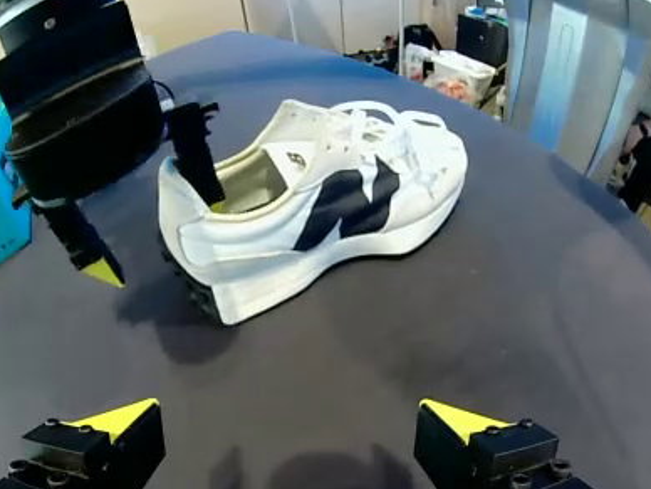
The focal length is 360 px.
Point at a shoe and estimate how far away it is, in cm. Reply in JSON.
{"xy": [358, 178], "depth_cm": 24.2}
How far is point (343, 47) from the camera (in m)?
2.31
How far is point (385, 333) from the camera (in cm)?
25.2
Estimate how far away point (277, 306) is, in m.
0.28
